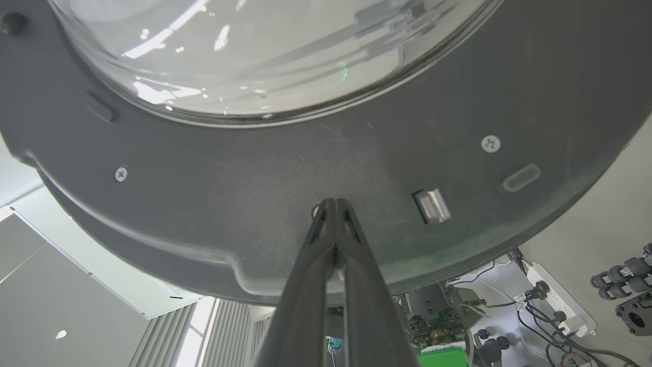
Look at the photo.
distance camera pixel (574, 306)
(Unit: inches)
26.9 inches
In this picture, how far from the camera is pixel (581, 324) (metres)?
0.659 metres
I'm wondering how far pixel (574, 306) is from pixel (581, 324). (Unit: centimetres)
5.0 centimetres
